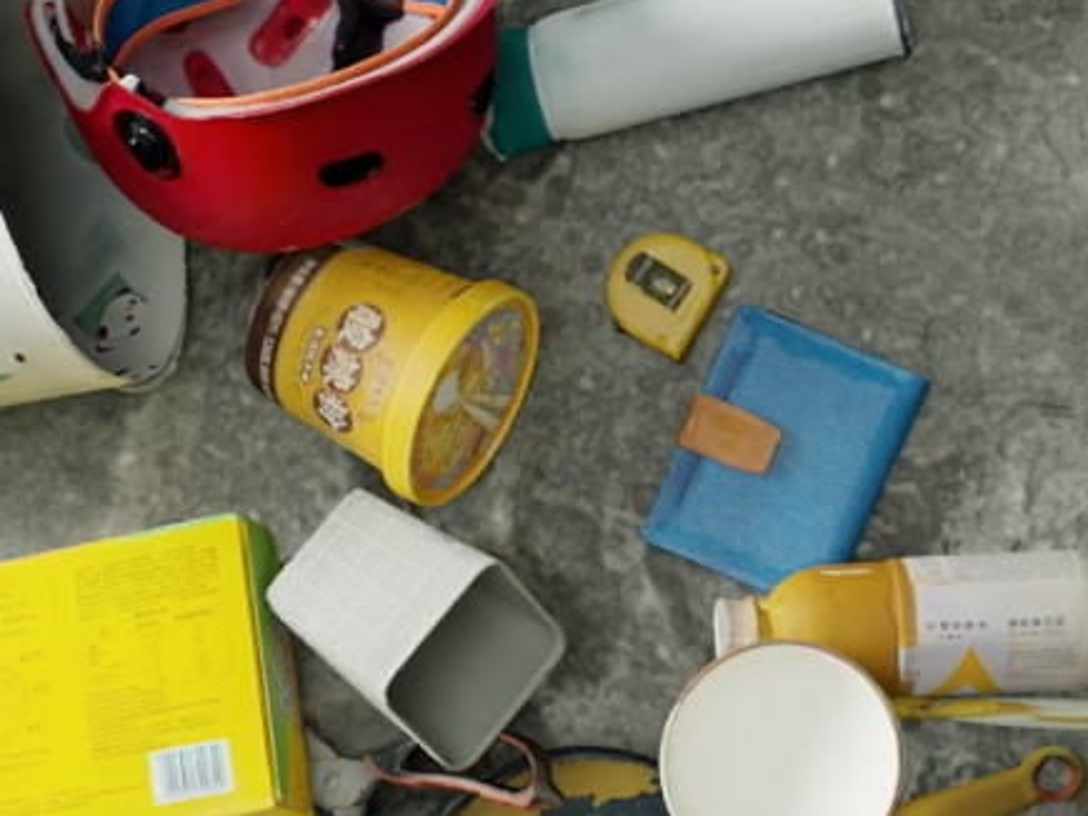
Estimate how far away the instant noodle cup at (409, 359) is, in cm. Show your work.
Edges: (249, 324), (518, 413)
Physical span ≈ 14.5 cm
Span in the image = √((518 - 249)² + (413 - 324)²) = 283 px
Focal length ≈ 2300 px
Distance from the camera = focal length · physical span / span in the image = 2300 · 14.5 / 283 = 117.8 cm
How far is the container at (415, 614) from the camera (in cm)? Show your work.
Edges: (313, 531), (521, 708)
Physical span ≈ 13.7 cm
Span in the image = √((521 - 313)² + (708 - 531)²) = 273 px
Distance from the camera = focal length · physical span / span in the image = 2300 · 13.7 / 273 = 115.4 cm
